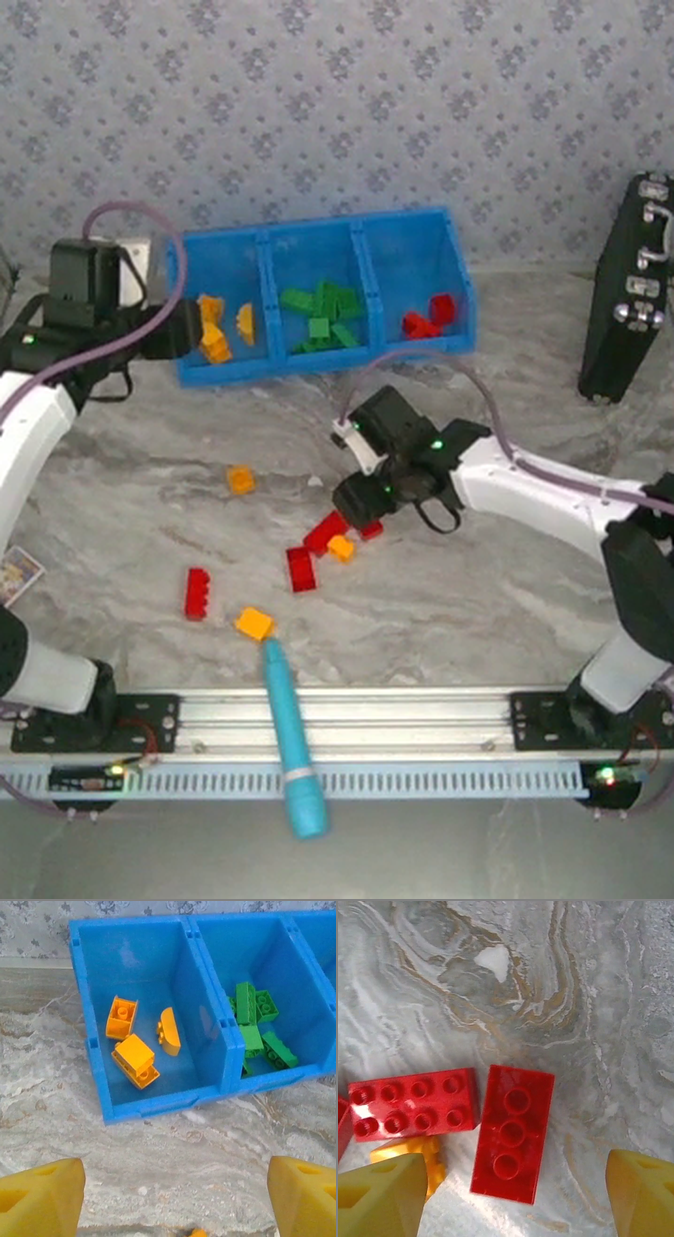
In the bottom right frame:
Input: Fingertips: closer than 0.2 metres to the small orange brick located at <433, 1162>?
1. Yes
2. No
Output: 1
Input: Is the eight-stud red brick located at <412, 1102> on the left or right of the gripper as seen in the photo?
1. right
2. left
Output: 2
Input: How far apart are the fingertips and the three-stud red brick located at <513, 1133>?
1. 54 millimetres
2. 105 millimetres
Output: 1
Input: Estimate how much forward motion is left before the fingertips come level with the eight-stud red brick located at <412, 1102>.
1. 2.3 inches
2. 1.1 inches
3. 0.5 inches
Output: 1
